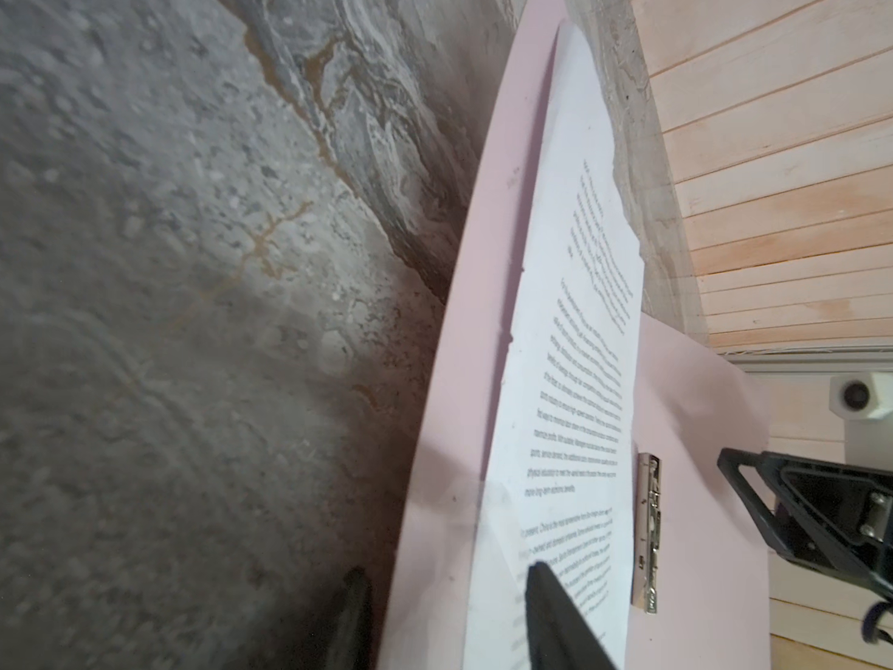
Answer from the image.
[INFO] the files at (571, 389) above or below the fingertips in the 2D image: above
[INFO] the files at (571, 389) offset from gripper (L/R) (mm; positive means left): -51
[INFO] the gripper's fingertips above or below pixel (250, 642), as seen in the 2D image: above
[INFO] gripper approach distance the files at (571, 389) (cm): 8.0
